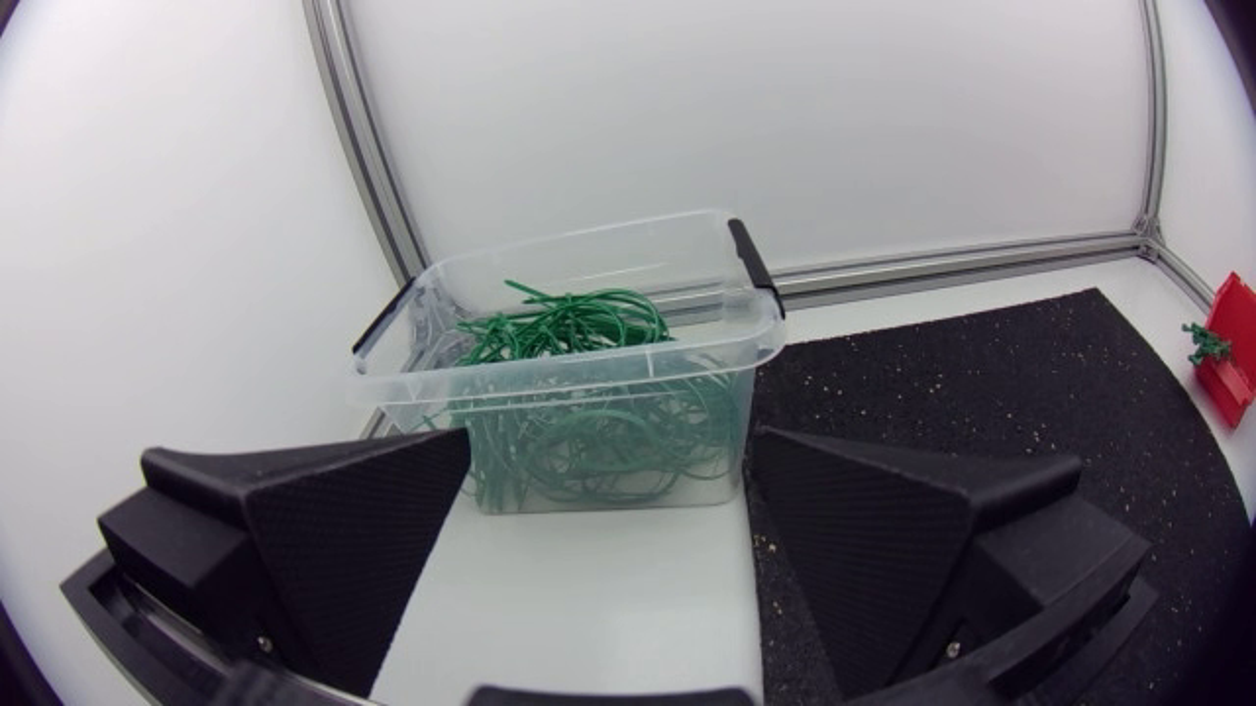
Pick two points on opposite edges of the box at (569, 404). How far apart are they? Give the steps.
Real span ~ 23.0 cm
Edge pixels: (561, 236), (574, 508)
Span in pixels = sqrt((574 - 561)**2 + (508 - 236)**2) = 272 px
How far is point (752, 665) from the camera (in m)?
0.203
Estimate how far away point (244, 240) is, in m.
0.299
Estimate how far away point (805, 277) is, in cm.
50.5
